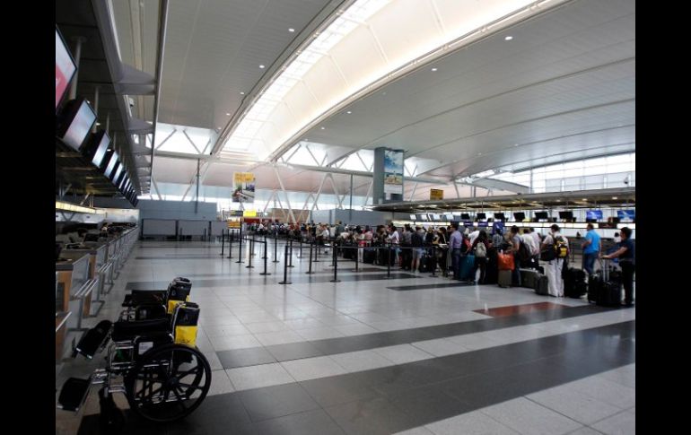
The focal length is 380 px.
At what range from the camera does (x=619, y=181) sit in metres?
31.4

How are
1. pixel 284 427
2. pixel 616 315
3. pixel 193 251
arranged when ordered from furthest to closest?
1. pixel 193 251
2. pixel 616 315
3. pixel 284 427

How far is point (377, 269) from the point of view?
14.0 m

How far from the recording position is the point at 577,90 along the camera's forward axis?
62.8 feet

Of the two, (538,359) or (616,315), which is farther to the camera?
(616,315)

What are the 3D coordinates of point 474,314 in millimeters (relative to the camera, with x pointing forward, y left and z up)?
(7008, -2398, -1805)

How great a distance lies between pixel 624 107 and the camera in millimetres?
21609

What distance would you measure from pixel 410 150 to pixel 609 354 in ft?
94.7

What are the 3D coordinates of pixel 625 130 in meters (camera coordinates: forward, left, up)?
(25.89, -19.29, 5.99)

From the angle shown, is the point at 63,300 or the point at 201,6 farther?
the point at 201,6

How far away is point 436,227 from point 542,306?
21.2 m

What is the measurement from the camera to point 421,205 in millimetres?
26266

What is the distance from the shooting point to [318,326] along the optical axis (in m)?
5.84

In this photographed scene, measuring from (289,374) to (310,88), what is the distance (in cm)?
2083

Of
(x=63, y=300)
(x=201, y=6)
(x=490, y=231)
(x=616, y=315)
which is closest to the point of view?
(x=63, y=300)

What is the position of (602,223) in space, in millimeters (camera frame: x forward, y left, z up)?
(17484, -11944, -292)

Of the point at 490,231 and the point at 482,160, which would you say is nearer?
the point at 490,231

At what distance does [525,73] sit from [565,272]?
11207mm

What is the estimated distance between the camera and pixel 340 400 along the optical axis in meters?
3.43

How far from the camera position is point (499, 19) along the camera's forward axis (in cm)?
1252

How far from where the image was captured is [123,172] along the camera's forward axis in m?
15.3

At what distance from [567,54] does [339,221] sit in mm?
21504

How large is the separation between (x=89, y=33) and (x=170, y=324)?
180 inches
